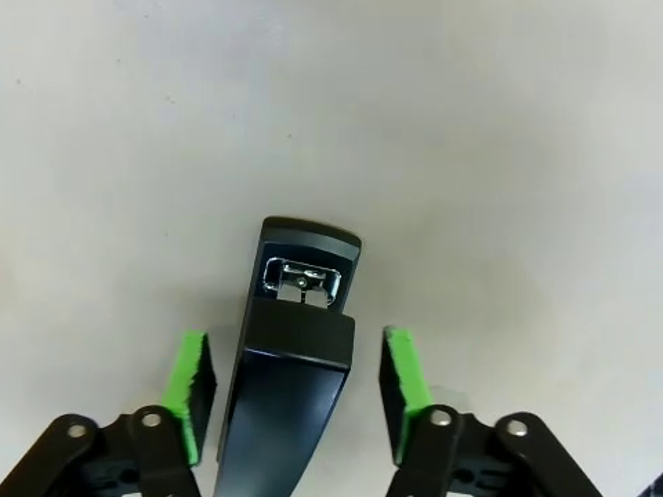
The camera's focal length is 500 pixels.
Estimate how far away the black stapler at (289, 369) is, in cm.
12.5
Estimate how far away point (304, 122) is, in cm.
15.0
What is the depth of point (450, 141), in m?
0.149
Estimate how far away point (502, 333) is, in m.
0.174
